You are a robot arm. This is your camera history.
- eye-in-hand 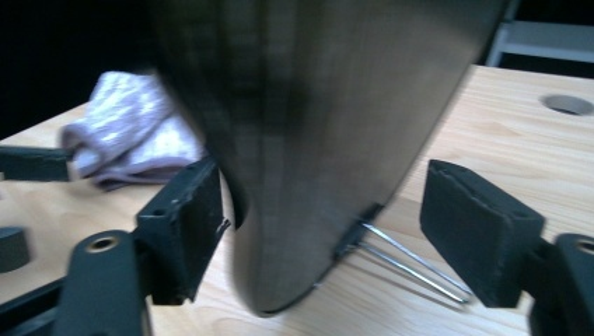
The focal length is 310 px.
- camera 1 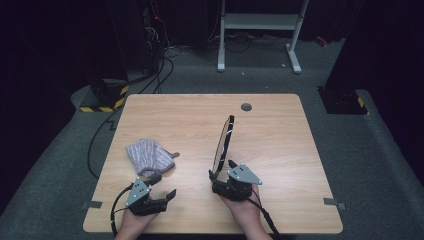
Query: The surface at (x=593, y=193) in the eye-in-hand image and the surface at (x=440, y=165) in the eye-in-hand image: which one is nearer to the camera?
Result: surface at (x=440, y=165) in the eye-in-hand image
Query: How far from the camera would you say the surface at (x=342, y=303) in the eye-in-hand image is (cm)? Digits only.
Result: 17.8
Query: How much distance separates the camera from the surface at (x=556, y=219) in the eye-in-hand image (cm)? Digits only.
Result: 21.5
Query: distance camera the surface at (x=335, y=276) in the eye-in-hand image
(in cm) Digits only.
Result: 19.2
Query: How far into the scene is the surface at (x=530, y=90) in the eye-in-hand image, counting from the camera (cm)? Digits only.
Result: 36.5
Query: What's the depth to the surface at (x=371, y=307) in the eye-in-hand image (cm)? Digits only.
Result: 17.5
